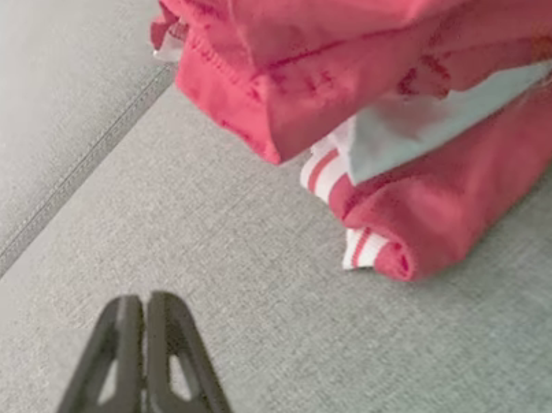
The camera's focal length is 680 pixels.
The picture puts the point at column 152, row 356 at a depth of 8.6 centimetres.
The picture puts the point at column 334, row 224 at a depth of 22.3 centimetres.
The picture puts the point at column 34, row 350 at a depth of 29.9 centimetres.
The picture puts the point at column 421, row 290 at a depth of 18.8 centimetres.
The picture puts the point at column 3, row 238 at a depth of 59.3 centimetres.
